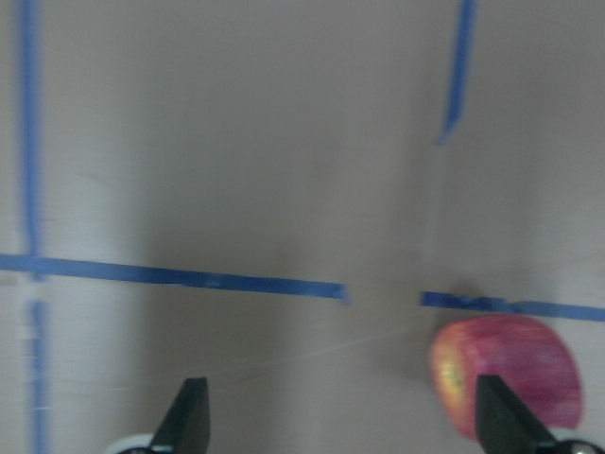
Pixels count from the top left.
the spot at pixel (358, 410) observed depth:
32 cm
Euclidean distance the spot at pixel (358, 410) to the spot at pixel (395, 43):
26 cm
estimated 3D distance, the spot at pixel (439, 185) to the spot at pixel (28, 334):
29 cm
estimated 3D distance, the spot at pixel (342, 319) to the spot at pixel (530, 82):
20 cm
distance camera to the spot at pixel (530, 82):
28 cm
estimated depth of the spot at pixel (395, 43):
27 cm
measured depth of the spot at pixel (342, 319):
31 cm
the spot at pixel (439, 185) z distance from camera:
29 cm
